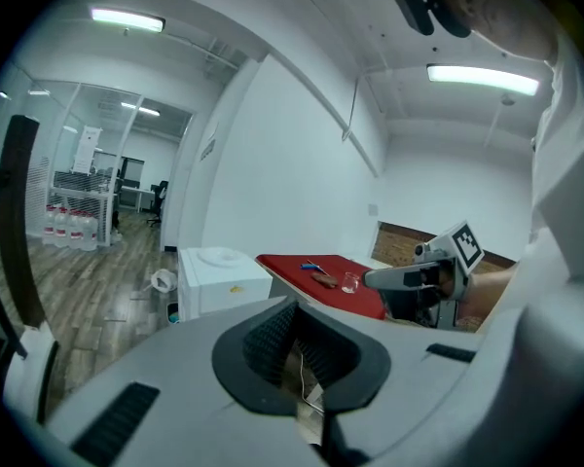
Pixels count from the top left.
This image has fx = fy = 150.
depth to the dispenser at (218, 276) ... 14.9 inches
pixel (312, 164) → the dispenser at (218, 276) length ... 43.1 inches
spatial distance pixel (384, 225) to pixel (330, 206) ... 59.8 inches
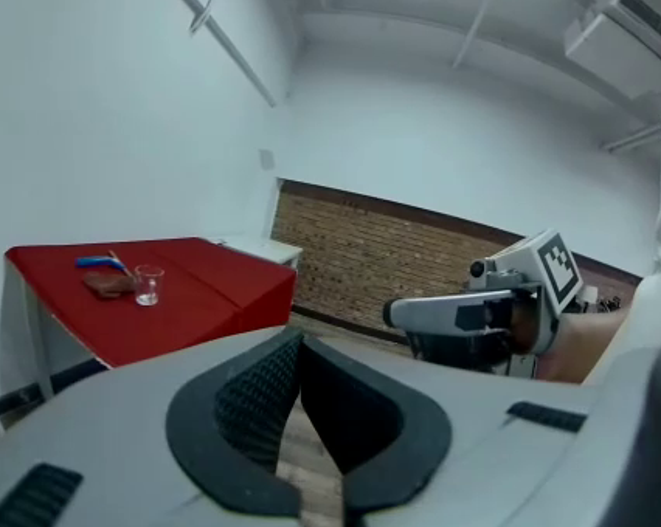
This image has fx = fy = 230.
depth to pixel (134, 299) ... 21.2 inches
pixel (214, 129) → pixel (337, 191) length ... 52.7 inches
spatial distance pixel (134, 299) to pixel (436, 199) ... 92.5 inches
